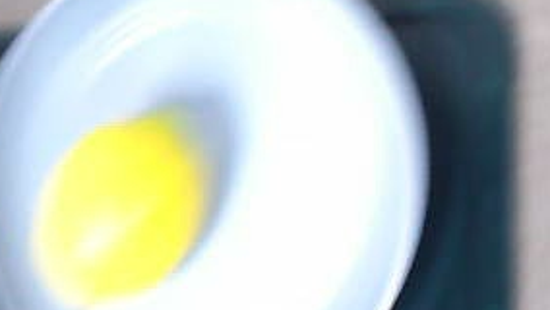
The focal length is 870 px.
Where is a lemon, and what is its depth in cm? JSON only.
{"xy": [122, 200], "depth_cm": 30.5}
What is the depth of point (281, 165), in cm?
33.1
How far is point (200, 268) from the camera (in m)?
0.344
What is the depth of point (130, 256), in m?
0.310
